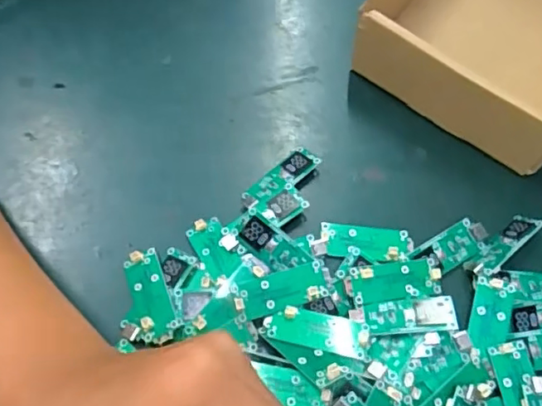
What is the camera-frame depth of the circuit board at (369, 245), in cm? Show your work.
Edge pixels: (317, 240), (413, 249)
Actual size parallel to the image plane ~ 5.3 cm
Apparent size = sqrt((413 - 317)**2 + (249 - 240)**2) = 96 px
Focal length ~ 560 px
Distance = focal length * actual size / apparent size = 560 * 5.3 / 96 = 30.9 cm
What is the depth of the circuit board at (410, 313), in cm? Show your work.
Edge pixels: (363, 323), (456, 311)
Actual size parallel to the image plane ~ 4.6 cm
Apparent size = sqrt((456 - 363)**2 + (323 - 311)**2) = 94 px
Distance = focal length * actual size / apparent size = 560 * 4.6 / 94 = 27.4 cm
